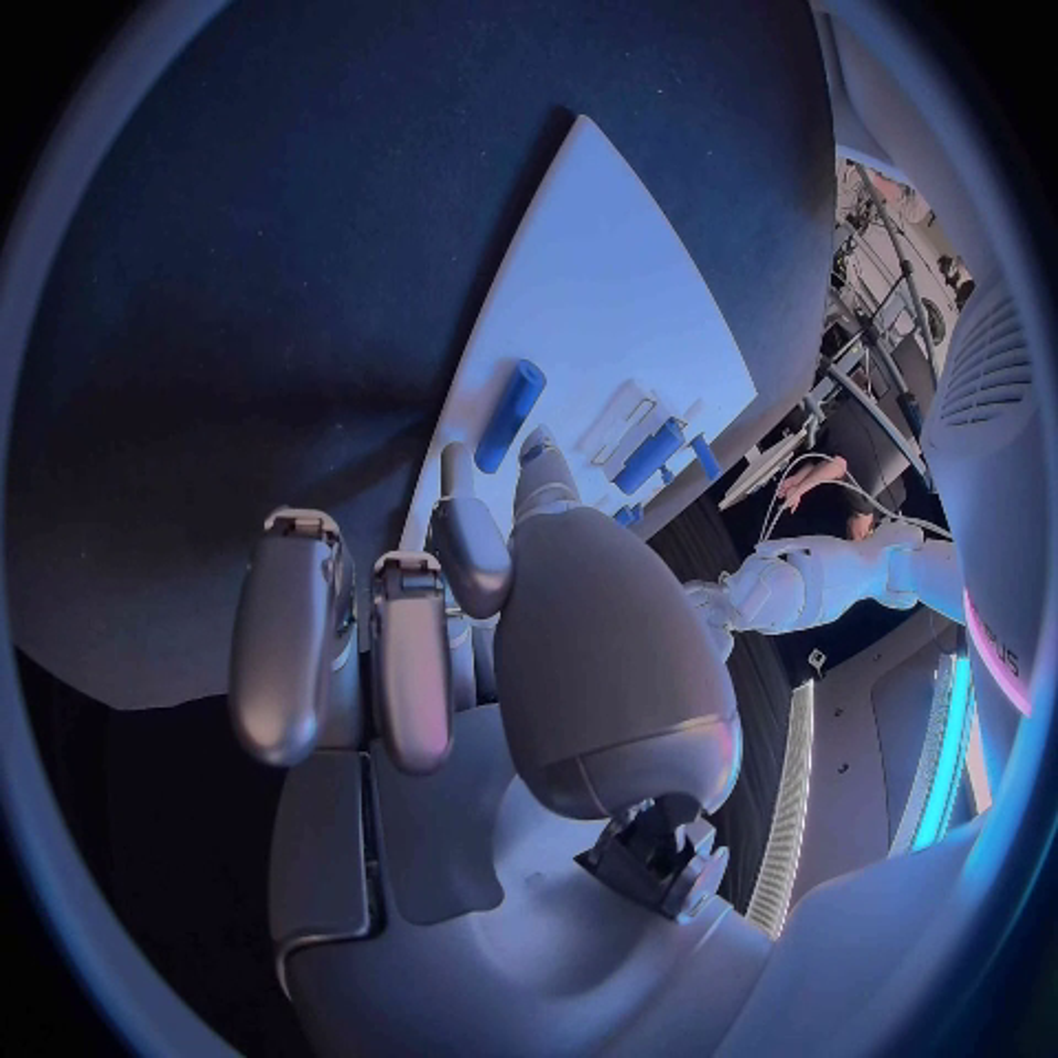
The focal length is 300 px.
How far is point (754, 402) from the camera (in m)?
0.338
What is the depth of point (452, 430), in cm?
13.8
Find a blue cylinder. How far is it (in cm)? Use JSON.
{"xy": [527, 380], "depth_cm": 11.6}
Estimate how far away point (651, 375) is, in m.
0.177
